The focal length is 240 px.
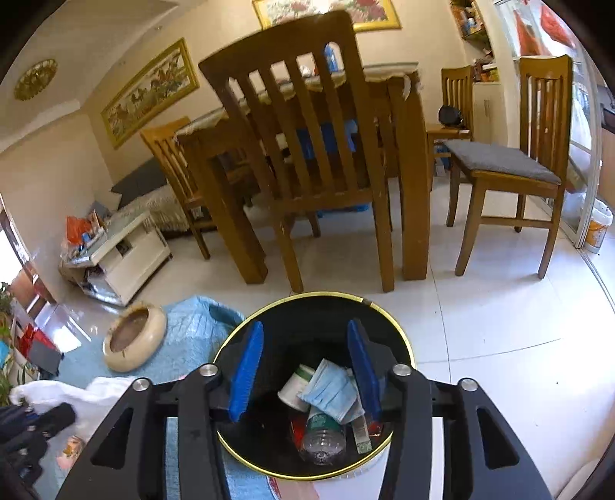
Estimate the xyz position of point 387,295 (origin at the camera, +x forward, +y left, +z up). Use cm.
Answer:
(84.6, -31.4, -11.7)

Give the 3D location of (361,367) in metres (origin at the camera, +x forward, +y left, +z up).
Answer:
(0.086, -0.023, -0.041)

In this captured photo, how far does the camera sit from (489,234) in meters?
0.915

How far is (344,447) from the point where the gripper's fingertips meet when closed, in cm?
24.4

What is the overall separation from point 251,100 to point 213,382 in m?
0.671

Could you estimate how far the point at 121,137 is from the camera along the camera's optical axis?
87.29 inches

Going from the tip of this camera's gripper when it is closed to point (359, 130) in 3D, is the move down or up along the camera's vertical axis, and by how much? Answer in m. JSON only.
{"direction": "up", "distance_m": 0.388}

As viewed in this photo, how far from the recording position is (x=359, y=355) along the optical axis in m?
0.090

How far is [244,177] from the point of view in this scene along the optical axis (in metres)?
1.096

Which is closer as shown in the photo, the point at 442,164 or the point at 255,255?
the point at 255,255

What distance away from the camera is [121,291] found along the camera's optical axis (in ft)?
4.021

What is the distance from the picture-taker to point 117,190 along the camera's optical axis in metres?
2.562

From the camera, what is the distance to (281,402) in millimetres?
381

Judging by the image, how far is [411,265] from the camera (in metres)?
0.825

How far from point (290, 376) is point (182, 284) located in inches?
45.09

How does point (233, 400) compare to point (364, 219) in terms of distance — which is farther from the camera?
point (364, 219)

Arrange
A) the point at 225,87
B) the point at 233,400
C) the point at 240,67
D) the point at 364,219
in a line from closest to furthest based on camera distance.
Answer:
the point at 233,400, the point at 240,67, the point at 225,87, the point at 364,219

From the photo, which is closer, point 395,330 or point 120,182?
point 395,330

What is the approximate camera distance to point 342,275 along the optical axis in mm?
1001

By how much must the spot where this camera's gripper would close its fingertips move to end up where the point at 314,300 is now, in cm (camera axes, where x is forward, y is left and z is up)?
(20.1, -1.4, -1.5)

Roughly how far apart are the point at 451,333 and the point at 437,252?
1.406ft

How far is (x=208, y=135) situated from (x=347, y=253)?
0.789m

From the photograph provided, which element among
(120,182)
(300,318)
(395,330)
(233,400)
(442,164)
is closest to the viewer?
(233,400)

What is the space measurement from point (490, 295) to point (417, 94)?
73.1cm

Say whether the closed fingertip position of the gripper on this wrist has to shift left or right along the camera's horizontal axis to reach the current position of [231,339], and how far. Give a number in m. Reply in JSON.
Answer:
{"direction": "left", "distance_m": 0.099}

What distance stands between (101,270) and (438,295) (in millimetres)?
1949

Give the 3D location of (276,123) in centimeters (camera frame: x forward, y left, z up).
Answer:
(58.1, 7.7, 39.8)
